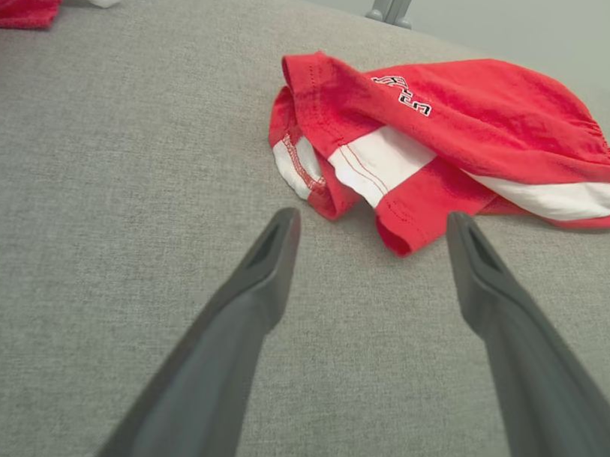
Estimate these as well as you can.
Depth estimate for point (x=91, y=33), please. I need it in millimeters. Leave out the unit.
278
the camera and point (x=593, y=325) less than 100 millimeters apart? Yes or no?
no
How far is point (x=183, y=239) located from point (x=497, y=82)? I need it in millimeters. Leave out the unit.
269
Depth of point (x=445, y=28) from the viewer? I need it in millimeters. Leave out the unit.
780
Determine whether point (x=183, y=239) is positioned farther from the camera than point (x=497, y=82). Yes or no?
no
Tell me how far into the scene point (x=46, y=135) sits, measured from the camera. I need it in millimeters. Leave out the unit.
220
